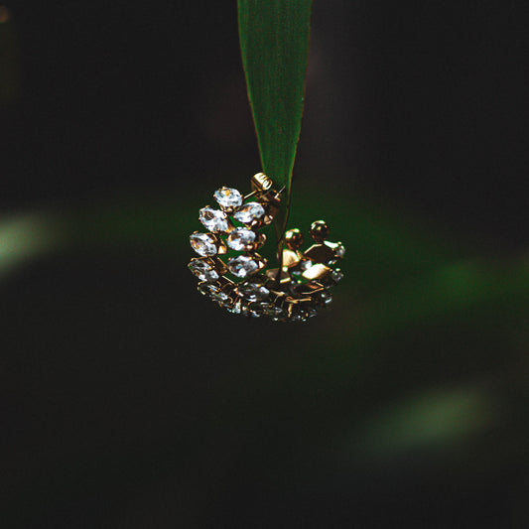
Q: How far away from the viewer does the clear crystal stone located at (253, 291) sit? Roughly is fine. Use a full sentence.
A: Measured from the camera, the clear crystal stone located at (253, 291) is 10cm away.
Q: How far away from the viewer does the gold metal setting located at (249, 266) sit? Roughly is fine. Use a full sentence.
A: Measured from the camera, the gold metal setting located at (249, 266) is 10cm away.
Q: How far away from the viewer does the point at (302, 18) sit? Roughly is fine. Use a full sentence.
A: Measured from the camera, the point at (302, 18) is 8cm away.
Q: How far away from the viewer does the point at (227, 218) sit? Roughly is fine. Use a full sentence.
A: Measured from the camera, the point at (227, 218) is 10cm away.
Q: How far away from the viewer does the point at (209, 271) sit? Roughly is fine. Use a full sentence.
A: Measured from the camera, the point at (209, 271) is 10cm away.
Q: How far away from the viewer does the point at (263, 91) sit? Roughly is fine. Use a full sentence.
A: Measured from the camera, the point at (263, 91) is 8cm away.
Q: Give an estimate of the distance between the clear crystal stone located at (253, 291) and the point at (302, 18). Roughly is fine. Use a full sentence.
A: Going straight from the clear crystal stone located at (253, 291) to the point at (302, 18) covers 4cm.
